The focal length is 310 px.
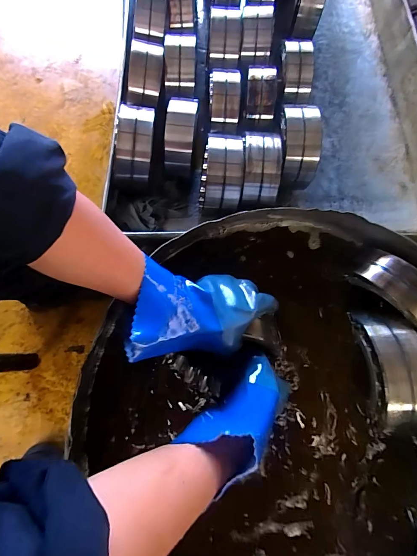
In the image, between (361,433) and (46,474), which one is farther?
(361,433)

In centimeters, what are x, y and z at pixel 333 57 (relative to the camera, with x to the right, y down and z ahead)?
(31.0, -56.7, 73.2)

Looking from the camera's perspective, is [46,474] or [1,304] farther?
[1,304]

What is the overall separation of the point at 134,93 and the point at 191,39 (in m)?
0.157

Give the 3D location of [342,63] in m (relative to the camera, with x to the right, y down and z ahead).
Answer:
(0.330, -0.549, 0.733)

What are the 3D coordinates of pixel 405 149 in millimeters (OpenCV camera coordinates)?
(441, -304, 701)

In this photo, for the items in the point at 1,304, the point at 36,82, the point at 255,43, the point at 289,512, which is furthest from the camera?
the point at 36,82

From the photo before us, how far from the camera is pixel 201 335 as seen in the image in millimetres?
360

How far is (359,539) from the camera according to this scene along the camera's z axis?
44.3 cm

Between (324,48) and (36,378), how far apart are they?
3.432ft

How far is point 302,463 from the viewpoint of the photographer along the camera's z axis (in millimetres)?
450

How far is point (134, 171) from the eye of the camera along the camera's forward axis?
569mm

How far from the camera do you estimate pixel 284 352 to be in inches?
18.18

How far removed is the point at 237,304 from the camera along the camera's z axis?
0.398 m

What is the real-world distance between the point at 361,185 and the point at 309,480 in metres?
0.566

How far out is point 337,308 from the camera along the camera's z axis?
1.599 ft

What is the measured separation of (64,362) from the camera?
72.0cm

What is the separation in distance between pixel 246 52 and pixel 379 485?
2.572 feet

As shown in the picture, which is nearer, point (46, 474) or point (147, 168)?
point (46, 474)

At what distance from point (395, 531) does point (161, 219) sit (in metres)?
0.582

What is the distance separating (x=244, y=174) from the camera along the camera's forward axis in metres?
0.561

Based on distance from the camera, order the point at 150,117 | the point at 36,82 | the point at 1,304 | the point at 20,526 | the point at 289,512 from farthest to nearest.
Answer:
1. the point at 36,82
2. the point at 1,304
3. the point at 150,117
4. the point at 289,512
5. the point at 20,526

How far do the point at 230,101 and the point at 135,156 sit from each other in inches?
8.77
